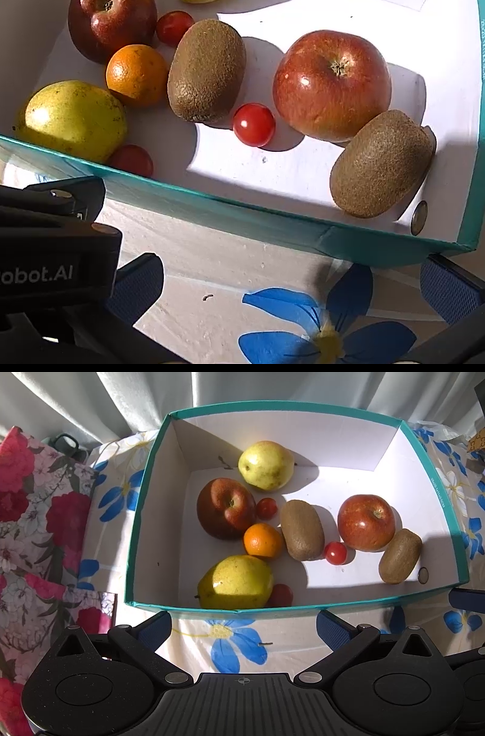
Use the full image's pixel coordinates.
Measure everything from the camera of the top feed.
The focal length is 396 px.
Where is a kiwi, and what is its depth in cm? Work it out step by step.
Pixel: (381, 164)
Endpoints: (347, 214), (416, 123)
Size in pixels = sqrt((416 - 347)^2 + (214 - 123)^2) = 114 px
Actual size ≈ 6.3 cm
Distance from the camera = focal length * actual size / size in pixels = 396 * 6.3 / 114 = 21.9 cm
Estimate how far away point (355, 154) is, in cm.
21.0
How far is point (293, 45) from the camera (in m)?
0.223
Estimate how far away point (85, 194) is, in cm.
12.6
